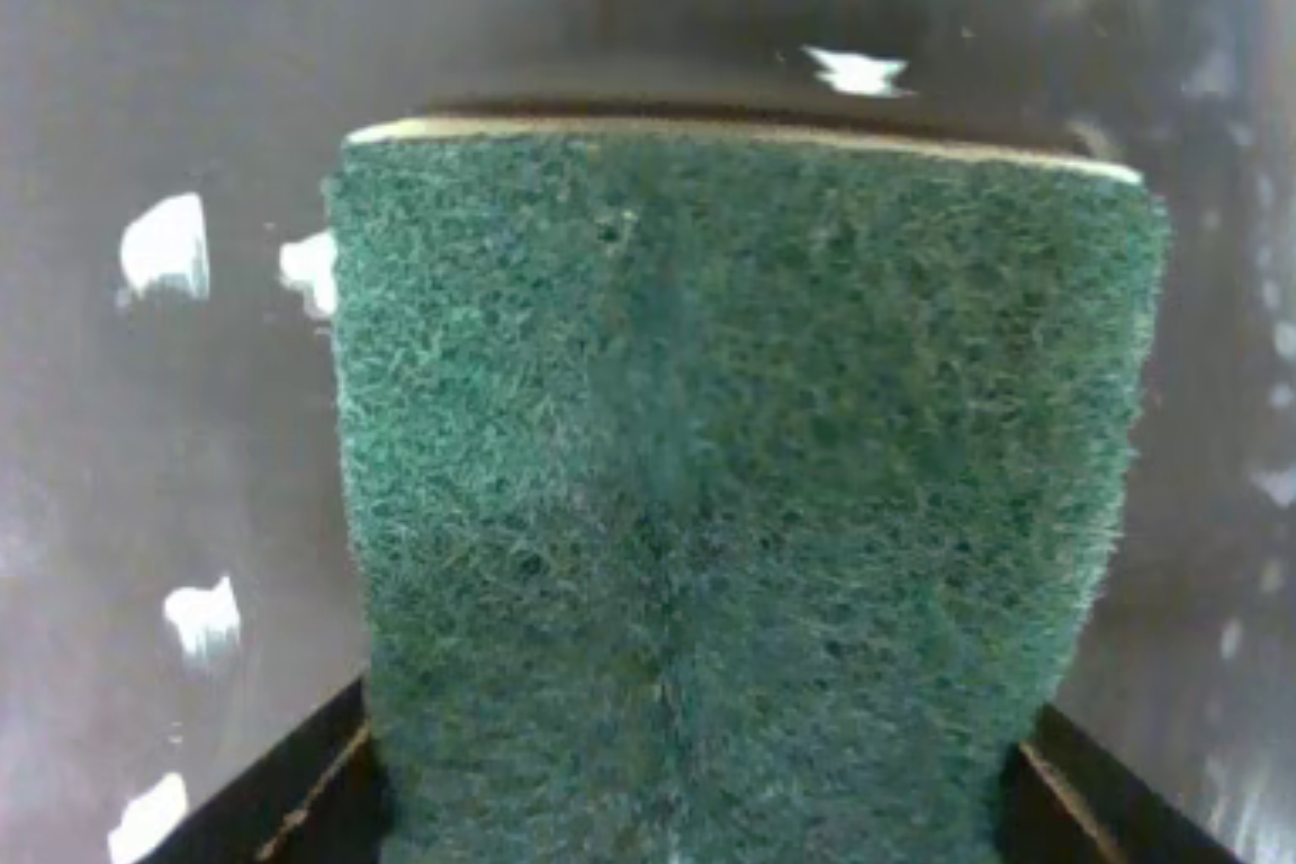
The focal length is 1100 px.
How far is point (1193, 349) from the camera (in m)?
0.100
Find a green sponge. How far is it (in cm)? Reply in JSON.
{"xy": [744, 352], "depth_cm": 7.2}
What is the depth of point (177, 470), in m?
0.108
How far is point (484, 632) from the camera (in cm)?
7.8
